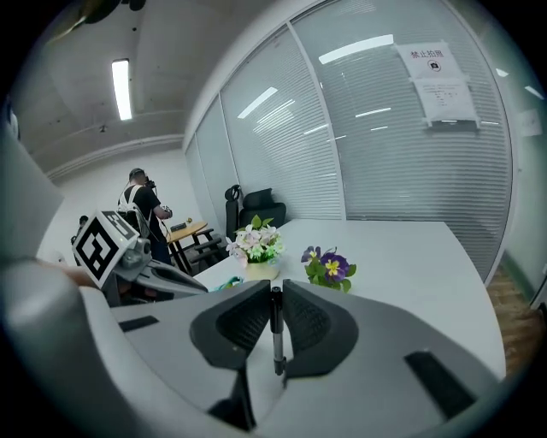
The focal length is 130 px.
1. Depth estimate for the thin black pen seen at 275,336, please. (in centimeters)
10.8 centimeters
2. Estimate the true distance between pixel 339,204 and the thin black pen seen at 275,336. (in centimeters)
81.0 centimeters
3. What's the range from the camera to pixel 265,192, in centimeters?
107.7 centimeters
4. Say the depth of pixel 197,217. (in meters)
2.971 meters
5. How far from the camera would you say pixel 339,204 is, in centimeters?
77.7 centimeters
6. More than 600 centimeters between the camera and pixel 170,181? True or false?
False
